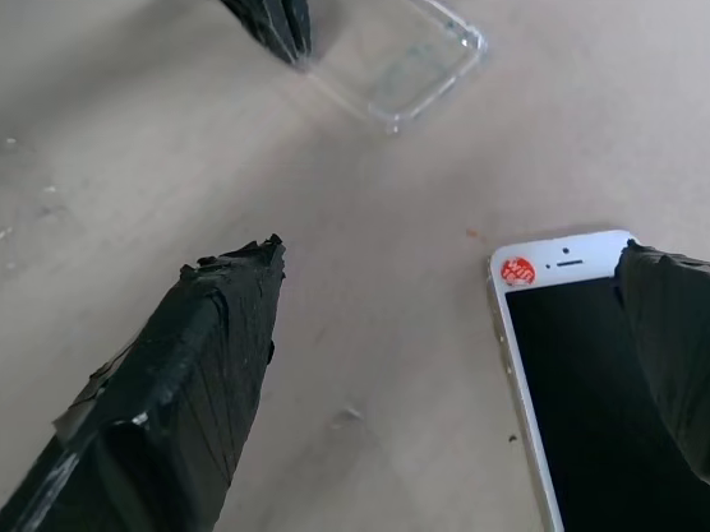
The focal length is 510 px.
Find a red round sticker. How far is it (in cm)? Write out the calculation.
Location: (516, 271)
Opposite edges: (501, 271), (534, 271)
Span in the image = 534 − 501 = 33 px
Actual span ≈ 1.1 cm
Distance from the camera = focal length × actual span / span in the image = 510 × 1.1 / 33 = 17.0 cm
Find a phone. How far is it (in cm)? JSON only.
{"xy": [545, 309], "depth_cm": 16.4}
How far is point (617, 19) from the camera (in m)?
0.218
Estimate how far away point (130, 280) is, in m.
0.160
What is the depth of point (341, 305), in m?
0.162
